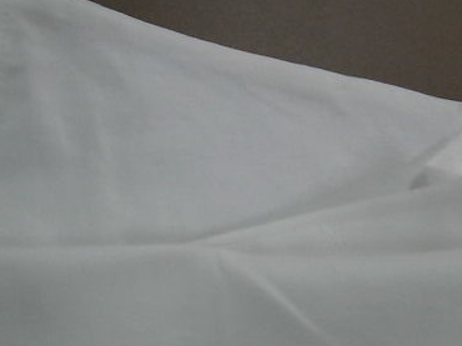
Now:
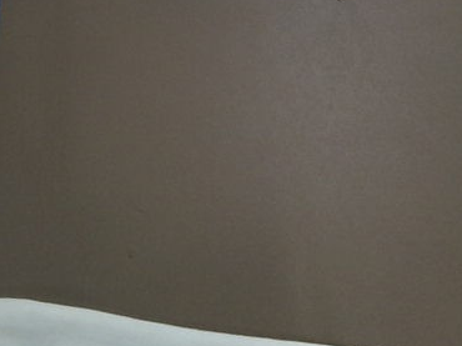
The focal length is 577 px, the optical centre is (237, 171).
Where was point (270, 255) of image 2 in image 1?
[332, 0]
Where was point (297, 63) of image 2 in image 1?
out of view
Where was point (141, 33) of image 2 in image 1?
out of view
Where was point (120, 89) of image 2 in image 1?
out of view
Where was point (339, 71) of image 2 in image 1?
out of view
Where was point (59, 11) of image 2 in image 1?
out of view
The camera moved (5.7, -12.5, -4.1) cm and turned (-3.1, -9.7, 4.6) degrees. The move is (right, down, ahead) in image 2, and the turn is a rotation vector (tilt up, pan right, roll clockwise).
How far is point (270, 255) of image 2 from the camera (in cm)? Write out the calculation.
Match in image 1: (332, 0)
Lens distortion: small
Corrected for the turn = (332, 0) rotated by (3.1, 9.7, -4.6) degrees = (422, -54)
Disparity in y = -54 - 255 = -309 px
Pixels from centre = -54 - 171 = -225 px
Depth = (focal length * move down - pixels from centre * move ahead) / disparity = (577 * (-12.5) - (-225) * (-4.1)) / (-309) = (-7212.5 - 922.5) / (-309) = -8135 / (-309) = 26.3 cm
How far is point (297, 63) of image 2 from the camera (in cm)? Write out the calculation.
Match in image 1: out of view, so can't triangulate
Depth ~ 30.2 cm
